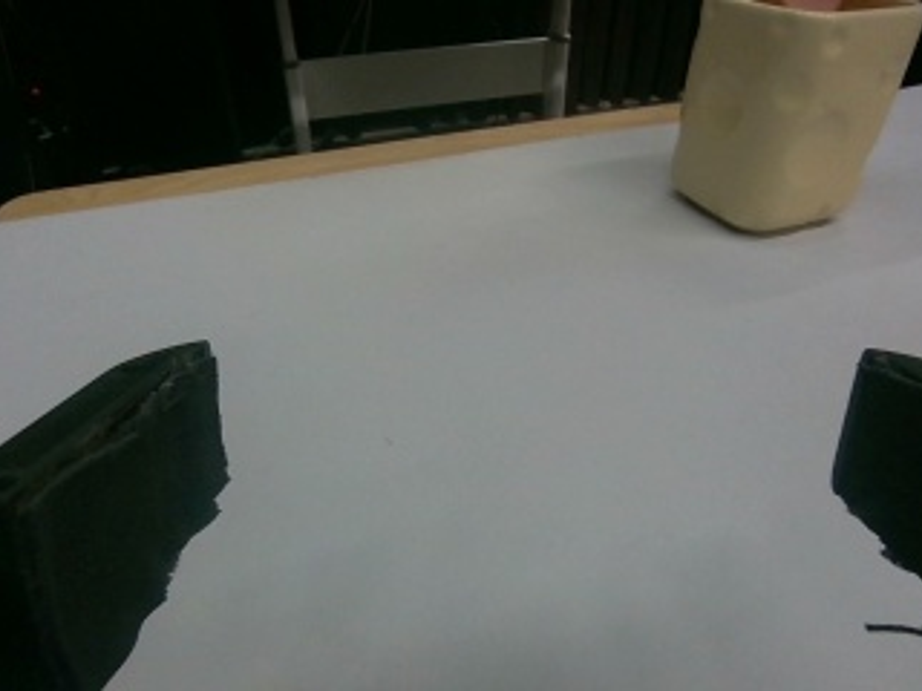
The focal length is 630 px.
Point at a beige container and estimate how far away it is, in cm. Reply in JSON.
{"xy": [799, 70], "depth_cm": 28.6}
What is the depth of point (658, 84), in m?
2.06
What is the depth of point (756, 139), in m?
0.31
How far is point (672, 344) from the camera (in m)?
0.27
